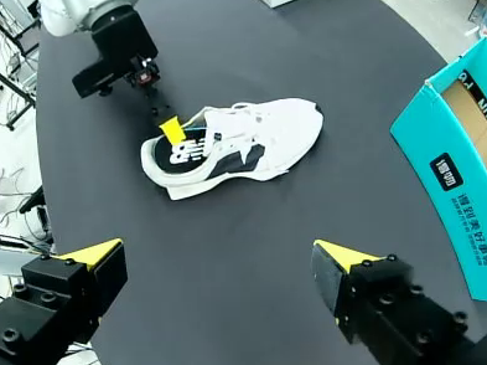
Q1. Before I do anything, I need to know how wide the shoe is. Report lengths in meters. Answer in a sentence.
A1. I'd say 0.110 m.

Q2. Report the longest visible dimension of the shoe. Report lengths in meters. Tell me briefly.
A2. About 0.285 m.

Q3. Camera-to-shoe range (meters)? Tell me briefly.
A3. Around 0.359 m.

